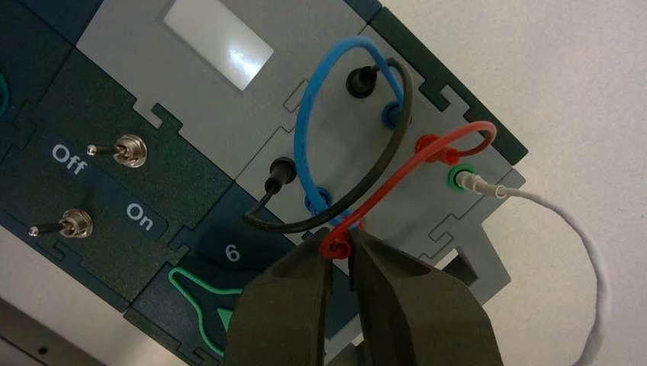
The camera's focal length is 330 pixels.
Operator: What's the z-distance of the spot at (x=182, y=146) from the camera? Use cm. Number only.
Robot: 16.6
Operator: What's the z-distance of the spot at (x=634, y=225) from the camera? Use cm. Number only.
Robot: 25.6
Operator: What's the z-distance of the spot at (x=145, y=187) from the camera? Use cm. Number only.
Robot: 17.1
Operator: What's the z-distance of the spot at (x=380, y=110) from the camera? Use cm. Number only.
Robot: 15.7
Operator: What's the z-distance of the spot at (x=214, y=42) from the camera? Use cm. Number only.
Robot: 15.4
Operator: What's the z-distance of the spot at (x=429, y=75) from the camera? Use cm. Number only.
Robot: 15.3
